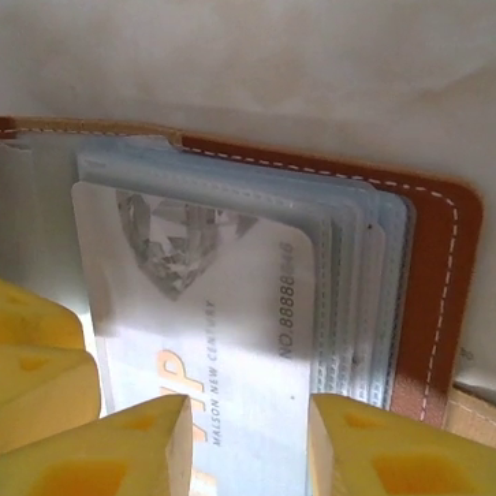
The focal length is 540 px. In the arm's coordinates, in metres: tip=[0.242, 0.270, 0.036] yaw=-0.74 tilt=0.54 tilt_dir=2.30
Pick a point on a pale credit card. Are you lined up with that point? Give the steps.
Pale credit card: pixel (202, 291)
Spot straight below the gripper: (284, 377)
Error right in the image ≈ -0.018 m
Error up in the image ≈ 0.015 m
Image right, in the arm's axes = (cos(yaw), sin(yaw)) = (cos(-0.74), sin(-0.74)) = (0.738, -0.674)
Image up, in the arm's axes = (-sin(yaw), cos(yaw)) = (0.674, 0.738)
Move = error right × image right + error up × image up = -0.018 × (0.738, -0.674) + 0.015 × (0.674, 0.738) = (-0.003, 0.023) m
Target = tip + move = (0.242, 0.270) + (-0.003, 0.023) = (0.239, 0.293) m
Length of the move = √((-0.003)² + 0.023²) = 0.023 m
Lined up (within 0.02 m)? 0.023 ≥ 0.02, so no
